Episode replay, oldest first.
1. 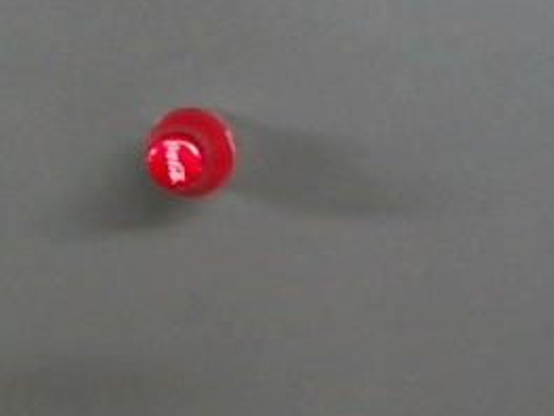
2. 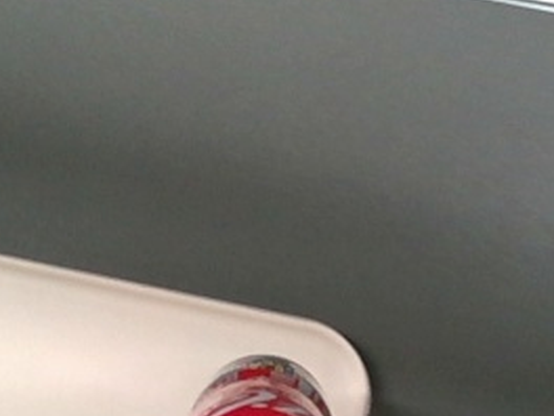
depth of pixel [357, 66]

41.9 cm.

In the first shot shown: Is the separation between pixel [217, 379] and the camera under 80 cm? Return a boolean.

True

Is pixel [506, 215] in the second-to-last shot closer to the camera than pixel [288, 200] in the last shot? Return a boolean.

False

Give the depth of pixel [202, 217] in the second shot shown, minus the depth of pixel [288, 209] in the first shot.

-17.9 cm.

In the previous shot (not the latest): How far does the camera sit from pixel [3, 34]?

57.4 cm.

